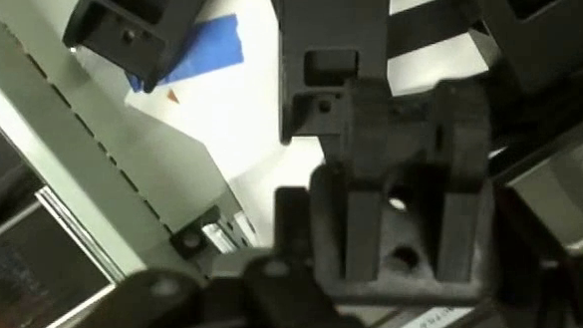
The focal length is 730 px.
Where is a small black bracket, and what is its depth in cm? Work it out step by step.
Location: (333, 6)
Endpoints: (281, 55), (387, 55)
Size in the image = 387 − 281 = 106 px
True size ≈ 4.5 cm
Distance from the camera = focal length × true size / size in the image = 730 × 4.5 / 106 = 31.0 cm
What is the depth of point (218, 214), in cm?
34.4
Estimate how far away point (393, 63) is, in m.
0.355
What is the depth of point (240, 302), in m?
0.122
